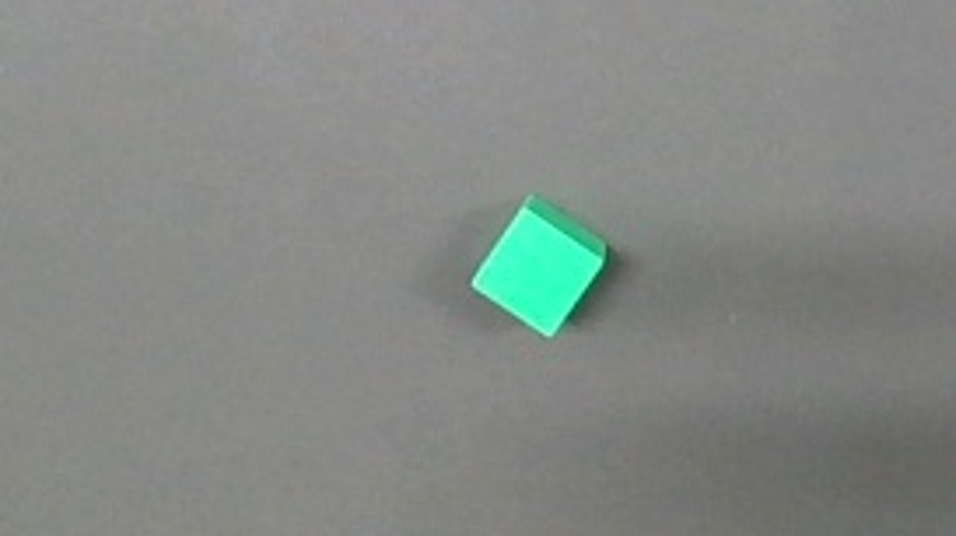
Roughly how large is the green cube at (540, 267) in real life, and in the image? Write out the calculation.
Physical size ≈ 4.2 cm
Opposite edges: (509, 314), (572, 221)
Size in pixels = √((572 − 509)² + (314 − 221)²) = 112 px
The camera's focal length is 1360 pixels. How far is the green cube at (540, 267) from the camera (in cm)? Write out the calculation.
Depth = focal length × physical size ÷ size in pixels = 1360 × 4.2 ÷ 112 = 51.0 cm
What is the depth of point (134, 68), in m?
0.513
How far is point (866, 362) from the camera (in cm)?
52.6
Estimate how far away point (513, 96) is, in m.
0.514
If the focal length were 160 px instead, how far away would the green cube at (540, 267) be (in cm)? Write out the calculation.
Depth = focal length × physical size ÷ size in pixels = 160 × 4.2 ÷ 112 = 6.0 cm
